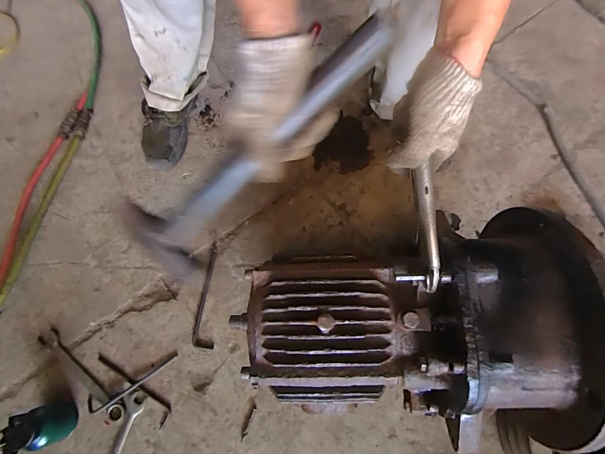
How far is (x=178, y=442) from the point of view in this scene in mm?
571

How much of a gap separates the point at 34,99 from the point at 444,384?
1.070 m

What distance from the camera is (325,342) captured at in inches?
15.96

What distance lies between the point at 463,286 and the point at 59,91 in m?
1.008

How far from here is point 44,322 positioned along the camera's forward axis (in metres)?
0.642

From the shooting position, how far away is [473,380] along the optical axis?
34.8 cm

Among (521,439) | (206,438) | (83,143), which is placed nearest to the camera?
(521,439)

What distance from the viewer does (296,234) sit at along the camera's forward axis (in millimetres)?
675

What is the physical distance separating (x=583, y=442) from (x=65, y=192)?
946 millimetres

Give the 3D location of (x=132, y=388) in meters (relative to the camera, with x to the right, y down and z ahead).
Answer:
(-0.307, 0.293, 0.597)

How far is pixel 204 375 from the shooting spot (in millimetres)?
612

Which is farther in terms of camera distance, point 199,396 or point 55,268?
point 55,268

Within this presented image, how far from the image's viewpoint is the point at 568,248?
0.360 metres

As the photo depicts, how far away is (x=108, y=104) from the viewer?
805 mm

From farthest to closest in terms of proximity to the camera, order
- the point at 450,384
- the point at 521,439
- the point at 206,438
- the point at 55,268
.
the point at 55,268 > the point at 206,438 > the point at 521,439 > the point at 450,384

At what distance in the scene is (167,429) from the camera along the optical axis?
575 mm

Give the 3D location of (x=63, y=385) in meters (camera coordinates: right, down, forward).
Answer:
(-0.439, 0.291, 0.606)

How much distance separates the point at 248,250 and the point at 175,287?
0.532ft

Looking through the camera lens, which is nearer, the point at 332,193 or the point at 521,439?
the point at 521,439

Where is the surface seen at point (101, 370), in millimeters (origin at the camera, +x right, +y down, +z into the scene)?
(-371, 266, 608)

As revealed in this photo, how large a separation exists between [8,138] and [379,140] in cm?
86.4

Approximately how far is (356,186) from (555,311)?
42.8 cm
